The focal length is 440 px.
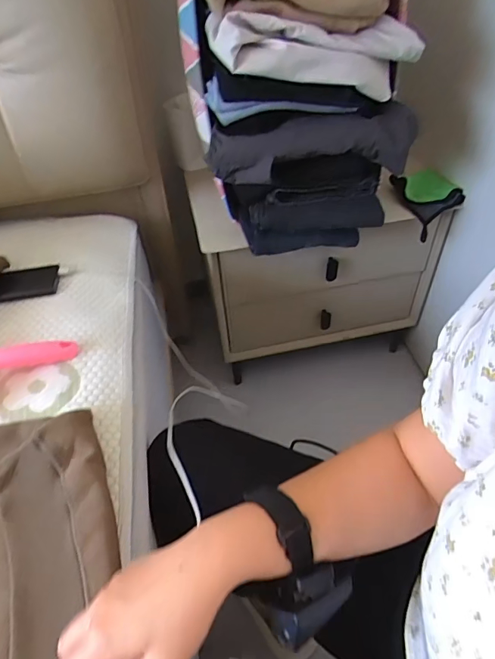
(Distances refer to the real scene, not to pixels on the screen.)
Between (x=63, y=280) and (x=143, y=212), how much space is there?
0.27 metres

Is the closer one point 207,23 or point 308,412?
point 207,23

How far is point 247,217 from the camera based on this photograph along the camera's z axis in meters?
0.76

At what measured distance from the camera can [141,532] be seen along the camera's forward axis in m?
0.47

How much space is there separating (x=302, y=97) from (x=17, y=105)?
1.402ft

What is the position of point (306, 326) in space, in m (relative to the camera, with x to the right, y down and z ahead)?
(0.135, -0.008, 1.019)

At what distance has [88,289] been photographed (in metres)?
0.69

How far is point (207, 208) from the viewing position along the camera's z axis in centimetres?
78.4

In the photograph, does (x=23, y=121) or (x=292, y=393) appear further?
(x=292, y=393)

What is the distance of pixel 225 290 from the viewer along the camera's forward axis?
2.922 ft

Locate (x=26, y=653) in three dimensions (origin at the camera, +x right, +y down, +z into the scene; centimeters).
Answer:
(-17.9, 26.2, 35.9)

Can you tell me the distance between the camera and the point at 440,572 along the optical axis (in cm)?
26.9

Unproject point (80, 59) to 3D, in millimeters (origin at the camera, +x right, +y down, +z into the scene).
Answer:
(-285, -461, 757)

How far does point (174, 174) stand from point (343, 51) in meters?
0.53

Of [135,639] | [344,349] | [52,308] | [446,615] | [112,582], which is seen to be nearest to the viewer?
[446,615]

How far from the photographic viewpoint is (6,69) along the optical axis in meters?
0.64

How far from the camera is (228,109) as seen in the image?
62.0 cm

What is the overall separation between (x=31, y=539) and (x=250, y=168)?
1.755ft

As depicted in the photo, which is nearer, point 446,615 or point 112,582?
point 446,615

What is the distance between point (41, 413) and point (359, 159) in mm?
564

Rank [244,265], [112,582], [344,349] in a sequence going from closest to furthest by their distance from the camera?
[112,582] < [244,265] < [344,349]

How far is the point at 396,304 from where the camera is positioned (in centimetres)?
100.8

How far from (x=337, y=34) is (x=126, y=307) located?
1.532 feet
